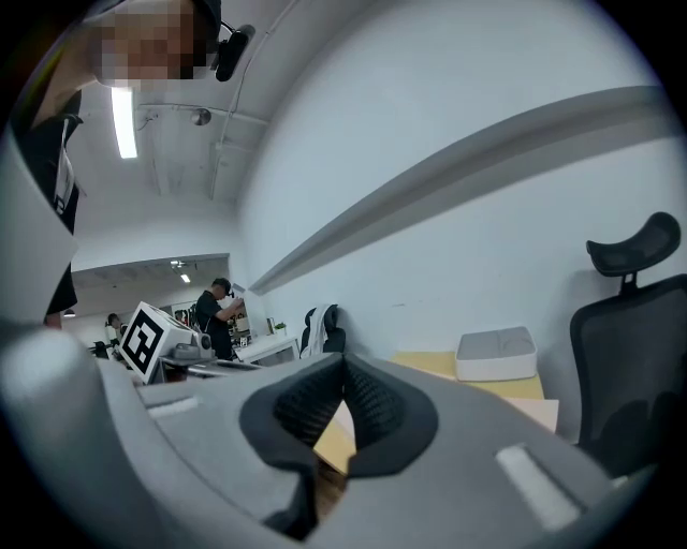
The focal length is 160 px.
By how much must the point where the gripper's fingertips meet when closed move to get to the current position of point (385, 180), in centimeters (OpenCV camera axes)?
(18.1, -42.9, 48.0)

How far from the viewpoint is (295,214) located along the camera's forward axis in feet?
3.60

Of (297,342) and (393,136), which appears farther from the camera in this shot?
(297,342)

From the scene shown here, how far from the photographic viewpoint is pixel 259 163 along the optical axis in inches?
65.66

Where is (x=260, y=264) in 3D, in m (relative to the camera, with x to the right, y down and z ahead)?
(-0.987, -0.117, 1.817)

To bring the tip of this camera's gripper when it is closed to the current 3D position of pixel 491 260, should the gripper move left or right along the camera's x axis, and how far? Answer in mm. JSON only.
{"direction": "right", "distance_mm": 572}

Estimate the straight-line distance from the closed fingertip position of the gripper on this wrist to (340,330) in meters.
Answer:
0.88

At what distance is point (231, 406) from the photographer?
0.04m

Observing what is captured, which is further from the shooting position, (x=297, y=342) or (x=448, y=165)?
(x=297, y=342)

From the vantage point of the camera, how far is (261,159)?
1.61 metres

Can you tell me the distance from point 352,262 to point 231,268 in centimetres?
260.6

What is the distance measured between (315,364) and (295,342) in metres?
1.86

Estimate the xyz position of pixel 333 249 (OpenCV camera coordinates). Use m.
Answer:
(-0.065, -0.172, 1.111)

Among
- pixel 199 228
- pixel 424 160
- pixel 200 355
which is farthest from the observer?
pixel 199 228

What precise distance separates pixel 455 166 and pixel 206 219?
3561 mm

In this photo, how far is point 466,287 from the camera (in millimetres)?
567

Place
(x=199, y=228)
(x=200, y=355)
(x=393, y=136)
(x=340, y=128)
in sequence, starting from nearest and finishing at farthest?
(x=200, y=355)
(x=393, y=136)
(x=340, y=128)
(x=199, y=228)

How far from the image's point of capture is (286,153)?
1157 mm

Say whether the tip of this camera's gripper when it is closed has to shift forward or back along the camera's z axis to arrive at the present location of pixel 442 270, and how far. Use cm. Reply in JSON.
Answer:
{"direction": "forward", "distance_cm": 52.4}

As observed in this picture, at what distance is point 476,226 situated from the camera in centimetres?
51.1

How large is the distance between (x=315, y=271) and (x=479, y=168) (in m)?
1.21

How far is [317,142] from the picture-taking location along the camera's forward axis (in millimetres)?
859

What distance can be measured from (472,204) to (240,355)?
6.859 ft

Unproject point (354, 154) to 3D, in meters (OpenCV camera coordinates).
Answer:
(0.058, -0.576, 0.676)

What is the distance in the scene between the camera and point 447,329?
25.02 inches

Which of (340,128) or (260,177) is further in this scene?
(260,177)

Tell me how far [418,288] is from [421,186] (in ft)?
1.56
